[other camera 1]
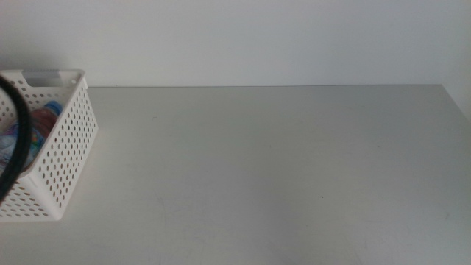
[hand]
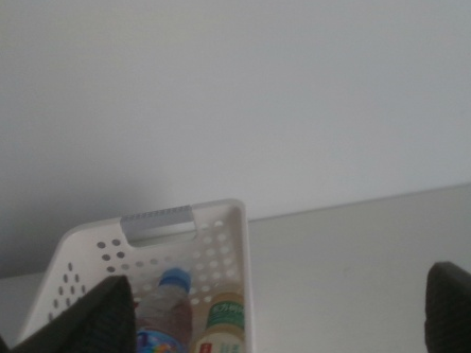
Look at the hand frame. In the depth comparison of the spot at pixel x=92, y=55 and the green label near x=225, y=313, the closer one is the green label near x=225, y=313.
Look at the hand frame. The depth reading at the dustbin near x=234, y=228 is 48.5 centimeters.
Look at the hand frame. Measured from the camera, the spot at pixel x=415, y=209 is 62.3 centimeters away.
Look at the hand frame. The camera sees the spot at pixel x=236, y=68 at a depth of 55.2 centimeters.
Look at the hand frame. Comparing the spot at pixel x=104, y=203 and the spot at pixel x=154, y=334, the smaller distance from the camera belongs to the spot at pixel x=154, y=334.
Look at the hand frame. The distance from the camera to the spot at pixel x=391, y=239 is 58.8 centimeters.
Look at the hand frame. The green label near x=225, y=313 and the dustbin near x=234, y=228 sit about 8.3 centimeters from each other.
